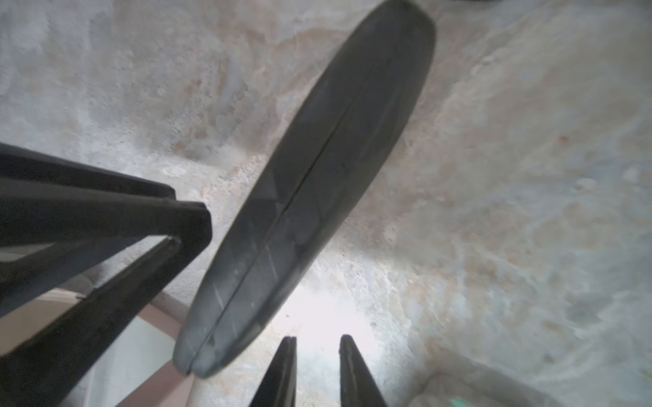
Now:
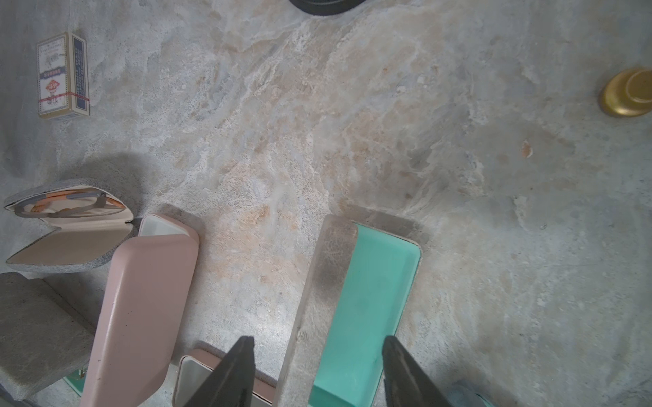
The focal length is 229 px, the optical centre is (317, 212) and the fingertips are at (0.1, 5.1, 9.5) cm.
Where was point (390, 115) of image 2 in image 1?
[550, 225]
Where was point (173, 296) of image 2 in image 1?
out of view
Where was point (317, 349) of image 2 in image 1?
out of view
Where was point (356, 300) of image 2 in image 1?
out of view
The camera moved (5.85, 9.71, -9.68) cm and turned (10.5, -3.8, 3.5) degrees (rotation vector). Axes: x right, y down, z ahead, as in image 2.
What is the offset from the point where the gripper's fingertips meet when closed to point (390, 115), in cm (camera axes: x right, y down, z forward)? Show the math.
Same point in image 1: (550, 225)
Lens distortion: small
Corrected for the turn = (550, 225) rotated by (-10.5, 3.8, -3.5) degrees = (591, 254)
Parallax in x = 591 - 390 = 201 px
Pixels from centre = 591 - 317 = 274 px
Depth = (focal length × move right - pixels from centre × move ahead) / parallax = (229 × 5.85 - 274 × (-9.68)) / 201 = (1339.65 - (-2652.32)) / 201 = 3991.97 / 201 = 19.9 cm
Right of the camera ≈ 6.3 cm
Down from the camera ≈ -8.0 cm
Offset = (right, down, depth) - fingertips = (6.3, -8.0, 19.9) - (0.1, 5.1, 9.5) = (6.2, -13.1, 10.4) cm
Would the fingertips close on that exact spot? no
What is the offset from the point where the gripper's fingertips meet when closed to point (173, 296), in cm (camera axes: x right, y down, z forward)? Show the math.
Same point in image 1: out of view, so can't triangulate
Depth ≈ 21.9 cm
Right of the camera ≈ -13.8 cm
Down from the camera ≈ 7.4 cm
Offset = (right, down, depth) - fingertips = (-13.8, 7.4, 21.9) - (0.1, 5.1, 9.5) = (-13.9, 2.3, 12.4) cm
Would the fingertips close on that exact spot? no
